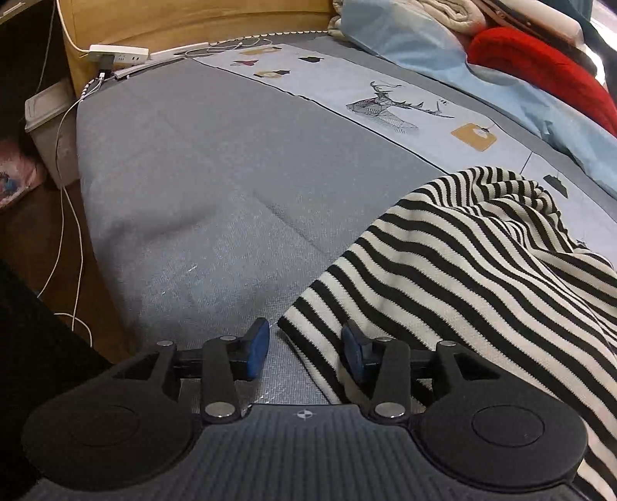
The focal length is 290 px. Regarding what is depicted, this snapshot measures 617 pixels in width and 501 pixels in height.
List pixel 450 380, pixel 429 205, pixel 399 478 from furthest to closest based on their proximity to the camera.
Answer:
pixel 429 205 → pixel 450 380 → pixel 399 478

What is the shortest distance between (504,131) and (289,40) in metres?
0.766

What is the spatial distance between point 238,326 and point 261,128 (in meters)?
0.277

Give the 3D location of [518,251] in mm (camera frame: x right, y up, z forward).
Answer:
(157, 6, 171)

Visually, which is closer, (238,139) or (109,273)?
(109,273)

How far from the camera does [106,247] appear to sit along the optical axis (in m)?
0.209

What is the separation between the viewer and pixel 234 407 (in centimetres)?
5.7

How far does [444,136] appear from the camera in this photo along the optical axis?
1.245 feet

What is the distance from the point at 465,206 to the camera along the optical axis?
22.4 cm

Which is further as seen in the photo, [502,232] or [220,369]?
[502,232]

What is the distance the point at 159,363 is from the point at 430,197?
0.206 metres

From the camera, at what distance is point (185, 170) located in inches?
11.18

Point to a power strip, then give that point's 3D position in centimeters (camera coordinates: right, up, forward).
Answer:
(120, 54), at (-54.2, 59.7, 53.9)

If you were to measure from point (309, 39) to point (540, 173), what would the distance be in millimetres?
895

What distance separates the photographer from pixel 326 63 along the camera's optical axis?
0.602 meters

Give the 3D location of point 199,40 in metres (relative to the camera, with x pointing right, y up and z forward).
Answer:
(-0.359, 0.733, 0.704)

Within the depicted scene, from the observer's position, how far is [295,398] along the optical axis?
142 millimetres

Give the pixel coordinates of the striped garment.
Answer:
(482,270)

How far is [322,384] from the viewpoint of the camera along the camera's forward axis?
0.143 metres

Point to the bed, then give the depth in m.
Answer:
(185, 185), 0.267 m
